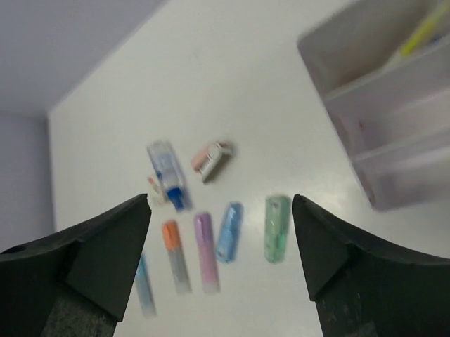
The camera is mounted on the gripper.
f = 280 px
distance, fingertips to the blue marker located at (228, 236): 0.248 m
